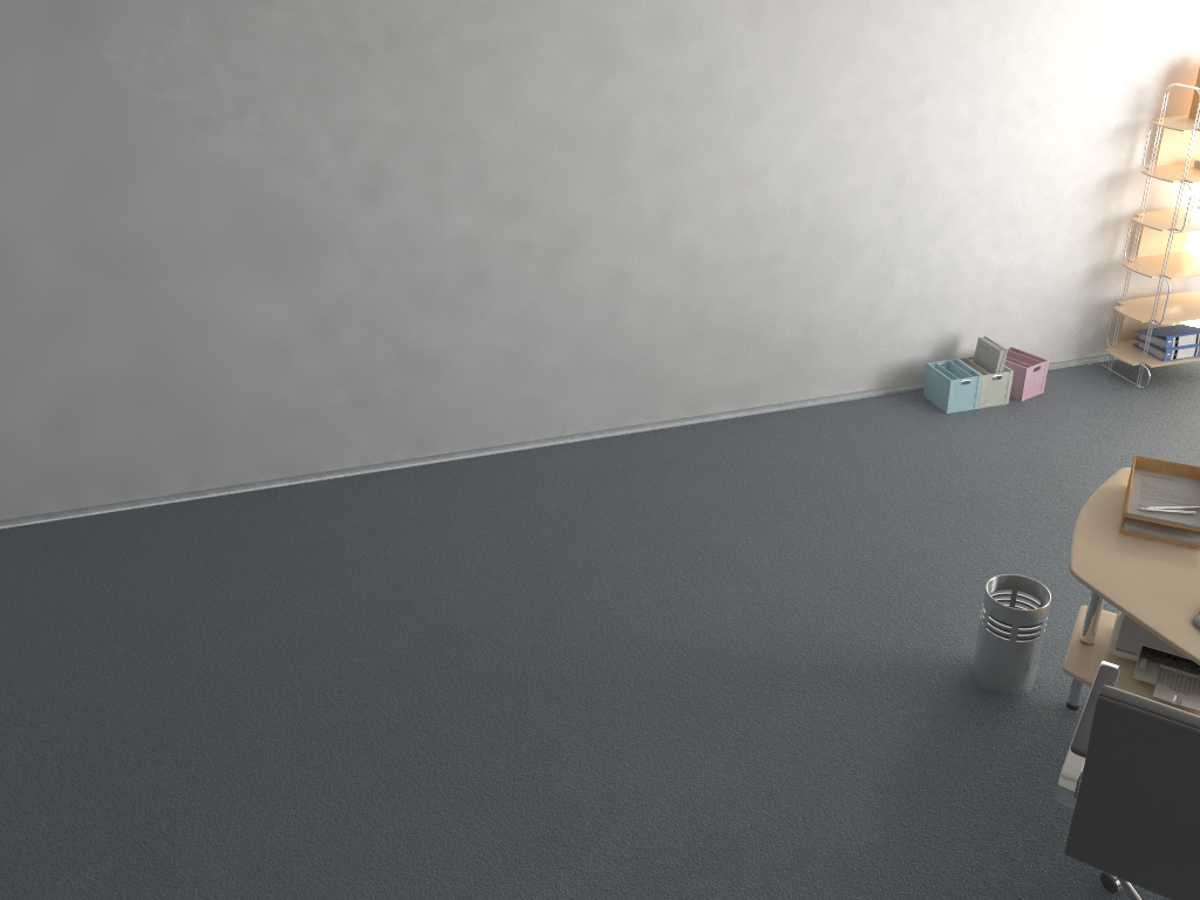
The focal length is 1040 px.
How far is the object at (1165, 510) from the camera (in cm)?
311.0
